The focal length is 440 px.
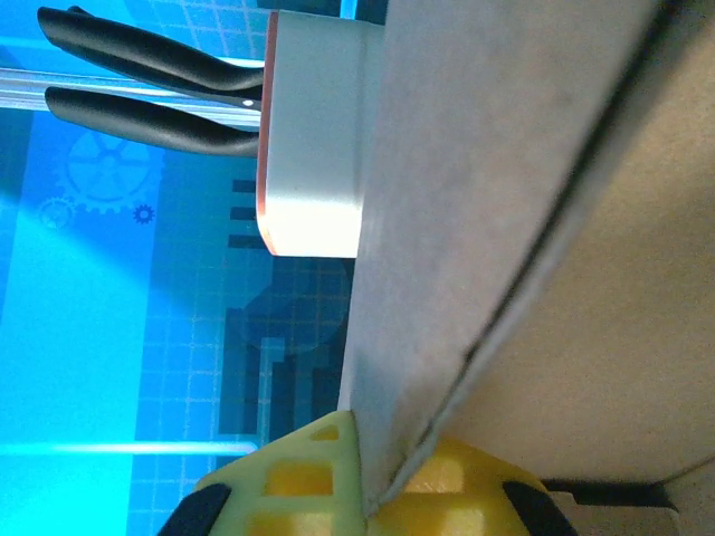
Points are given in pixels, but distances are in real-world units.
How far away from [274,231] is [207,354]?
431 millimetres

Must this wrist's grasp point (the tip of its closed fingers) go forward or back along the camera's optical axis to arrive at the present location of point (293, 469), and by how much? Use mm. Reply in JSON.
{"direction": "back", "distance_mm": 22}

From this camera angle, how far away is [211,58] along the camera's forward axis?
25.6cm

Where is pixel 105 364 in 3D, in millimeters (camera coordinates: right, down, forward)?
(-351, 127, 600)

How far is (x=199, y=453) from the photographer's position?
1.951ft

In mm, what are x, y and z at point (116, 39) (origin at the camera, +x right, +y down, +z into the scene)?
(-129, -124, 230)

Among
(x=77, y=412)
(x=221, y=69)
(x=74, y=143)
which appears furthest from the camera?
(x=74, y=143)

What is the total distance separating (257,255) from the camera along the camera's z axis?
0.645m

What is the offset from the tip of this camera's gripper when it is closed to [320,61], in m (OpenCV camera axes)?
(-0.022, -0.148, 0.141)

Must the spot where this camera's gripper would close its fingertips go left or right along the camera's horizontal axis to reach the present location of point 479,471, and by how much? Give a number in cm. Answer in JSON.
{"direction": "right", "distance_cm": 1.7}

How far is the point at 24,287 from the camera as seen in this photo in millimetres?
604

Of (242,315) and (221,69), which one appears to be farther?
(242,315)

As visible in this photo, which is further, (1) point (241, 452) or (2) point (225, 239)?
(2) point (225, 239)

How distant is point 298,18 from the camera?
238 mm

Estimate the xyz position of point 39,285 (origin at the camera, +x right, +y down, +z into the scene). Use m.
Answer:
(-0.448, 0.018, 0.607)

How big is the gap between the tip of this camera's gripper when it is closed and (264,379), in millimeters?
555

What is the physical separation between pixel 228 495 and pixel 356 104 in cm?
21.2

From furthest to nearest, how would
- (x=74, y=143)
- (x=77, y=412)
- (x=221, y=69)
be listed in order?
(x=74, y=143), (x=77, y=412), (x=221, y=69)

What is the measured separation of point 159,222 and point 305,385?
0.319m

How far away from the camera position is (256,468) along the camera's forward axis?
67 millimetres

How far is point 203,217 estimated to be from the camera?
64.6cm

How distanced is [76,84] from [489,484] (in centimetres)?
76.2

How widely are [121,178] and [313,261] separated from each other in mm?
310

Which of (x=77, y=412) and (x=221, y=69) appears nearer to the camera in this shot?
(x=221, y=69)

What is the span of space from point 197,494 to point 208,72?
25.4 cm

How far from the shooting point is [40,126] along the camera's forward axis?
2.104 ft

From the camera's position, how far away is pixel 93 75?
0.615 metres
